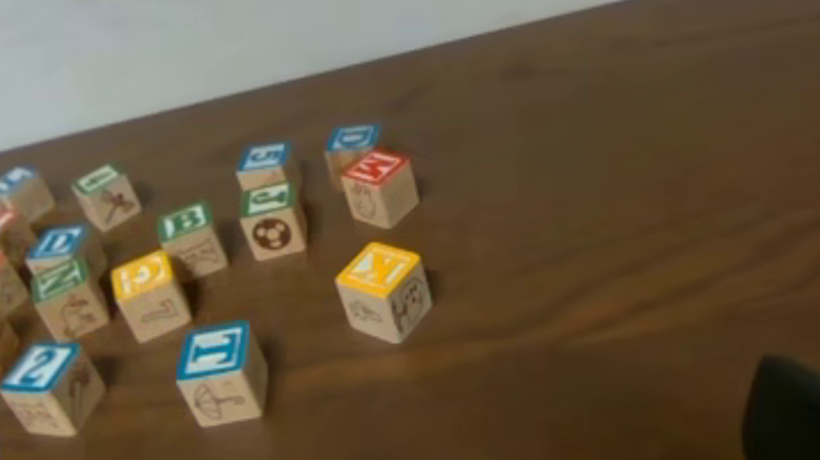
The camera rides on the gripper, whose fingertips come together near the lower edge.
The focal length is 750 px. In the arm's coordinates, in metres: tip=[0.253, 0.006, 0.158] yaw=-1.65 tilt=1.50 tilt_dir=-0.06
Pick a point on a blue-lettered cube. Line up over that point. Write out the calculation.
Blue-lettered cube: pixel (51, 387)
Where the gripper would land: below the picture
Gap right in the picture ≈ -0.171 m
Gap up in the picture ≈ 0.170 m
Picture right, in the arm's axes = (cos(yaw), sin(yaw)) = (cos(-1.65), sin(-1.65)) = (-0.079, -0.997)
Picture up, in the arm's axes = (-sin(yaw), cos(yaw)) = (0.997, -0.079)
Move = gap right × picture right + gap up × picture up = -0.171 × (-0.079, -0.997) + 0.170 × (0.997, -0.079) = (0.183, 0.157) m
Target = tip + move = (0.253, 0.006) + (0.183, 0.157) = (0.436, 0.163) m
Distance to move = √(0.183² + 0.157²) = 0.241 m
Already lined up (within 0.02 m)? 0.241 ≥ 0.02, so no
